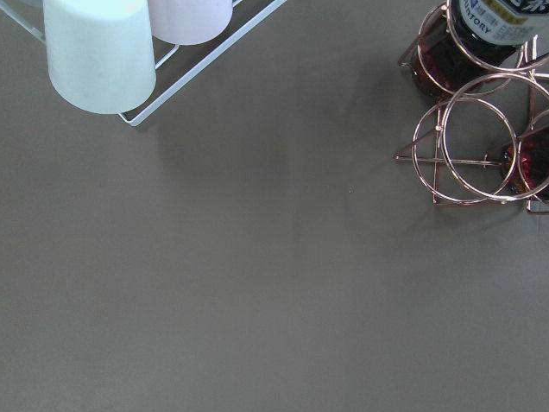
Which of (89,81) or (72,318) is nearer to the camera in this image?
(89,81)

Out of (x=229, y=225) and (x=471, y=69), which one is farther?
(x=229, y=225)

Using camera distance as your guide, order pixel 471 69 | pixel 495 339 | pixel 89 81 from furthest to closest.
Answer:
1. pixel 495 339
2. pixel 471 69
3. pixel 89 81

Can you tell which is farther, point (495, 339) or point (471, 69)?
point (495, 339)

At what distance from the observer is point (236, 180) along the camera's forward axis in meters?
0.387

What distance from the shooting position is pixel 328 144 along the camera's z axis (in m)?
0.388

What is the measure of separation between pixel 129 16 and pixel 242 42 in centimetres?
16.5

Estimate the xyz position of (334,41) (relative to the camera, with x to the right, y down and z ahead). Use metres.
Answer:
(0.058, -0.159, 0.391)

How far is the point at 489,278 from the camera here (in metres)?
0.382

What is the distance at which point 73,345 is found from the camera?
1.255 ft

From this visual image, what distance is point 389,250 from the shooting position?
384mm

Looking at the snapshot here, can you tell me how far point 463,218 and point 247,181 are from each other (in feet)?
0.688

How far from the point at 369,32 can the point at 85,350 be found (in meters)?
0.411

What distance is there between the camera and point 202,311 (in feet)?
1.256

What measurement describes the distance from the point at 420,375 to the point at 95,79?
37.3 centimetres

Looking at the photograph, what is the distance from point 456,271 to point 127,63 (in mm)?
334

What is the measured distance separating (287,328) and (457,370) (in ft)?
0.543

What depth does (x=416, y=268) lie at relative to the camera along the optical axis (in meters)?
0.383

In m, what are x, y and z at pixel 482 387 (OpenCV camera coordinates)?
(0.197, 0.172, 0.378)

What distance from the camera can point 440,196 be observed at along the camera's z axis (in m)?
0.377

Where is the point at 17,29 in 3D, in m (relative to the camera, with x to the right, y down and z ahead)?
(-0.251, -0.172, 0.391)

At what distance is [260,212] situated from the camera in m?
0.386

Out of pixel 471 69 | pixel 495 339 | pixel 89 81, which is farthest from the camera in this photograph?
pixel 495 339
